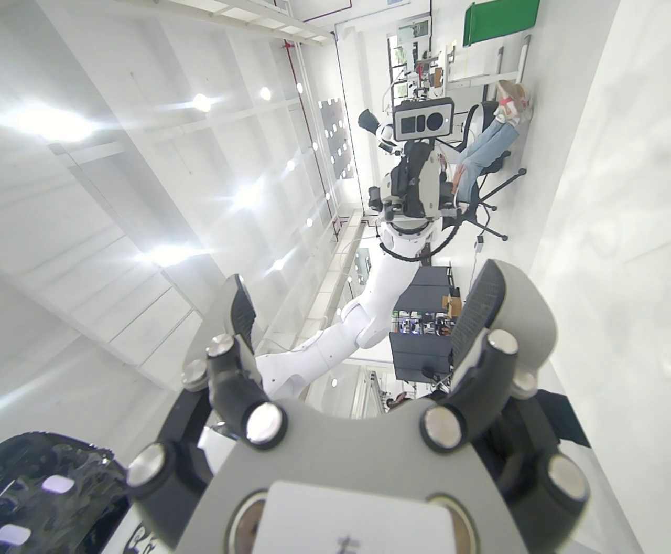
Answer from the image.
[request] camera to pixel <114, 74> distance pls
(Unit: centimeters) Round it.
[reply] 256
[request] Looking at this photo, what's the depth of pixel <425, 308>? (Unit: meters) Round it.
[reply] 4.93
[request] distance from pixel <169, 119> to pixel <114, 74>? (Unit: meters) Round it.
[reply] 0.57
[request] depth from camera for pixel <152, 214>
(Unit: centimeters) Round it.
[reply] 295
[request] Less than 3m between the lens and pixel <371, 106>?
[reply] nope
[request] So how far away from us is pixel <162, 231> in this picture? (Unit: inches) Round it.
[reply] 120
